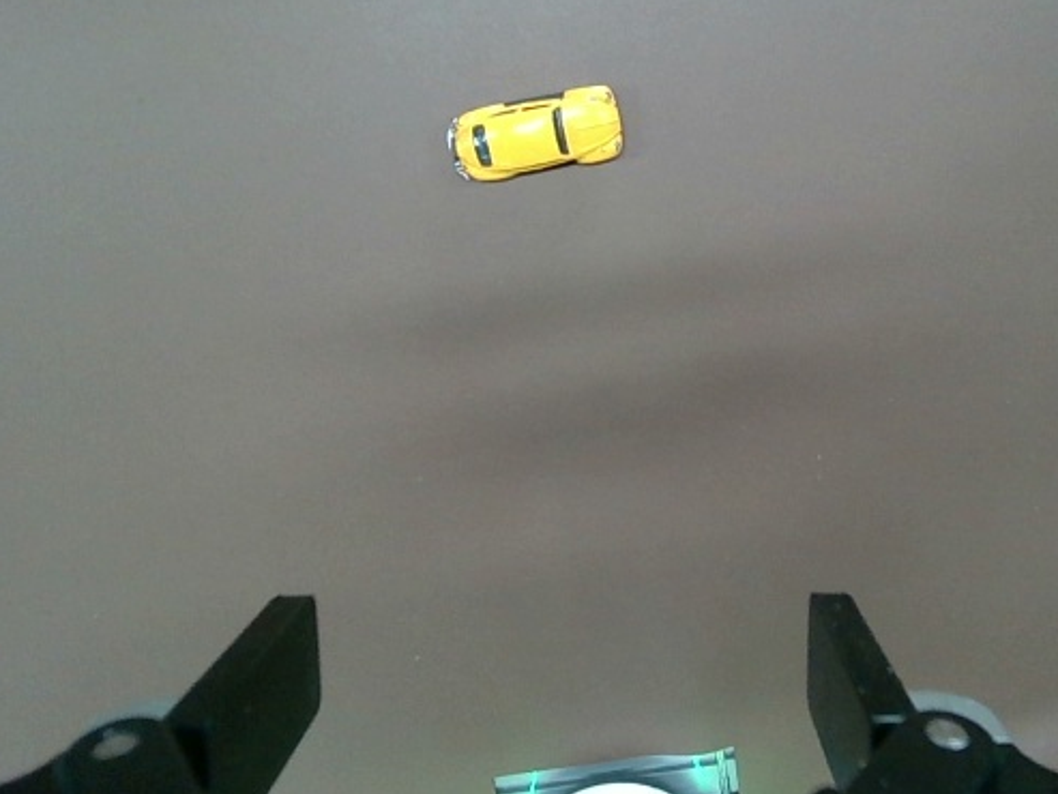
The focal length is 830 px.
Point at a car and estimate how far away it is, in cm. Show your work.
Pixel: (571, 127)
Edges: (448, 149), (619, 119)
Span in pixels = sqrt((619 - 448)^2 + (149 - 119)^2) = 174 px
Physical span: about 11.1 cm
Distance = focal length * physical span / span in pixels = 830 * 11.1 / 174 = 52.9 cm
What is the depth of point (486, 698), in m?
0.643
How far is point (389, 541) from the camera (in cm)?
61.0
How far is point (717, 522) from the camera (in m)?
0.612
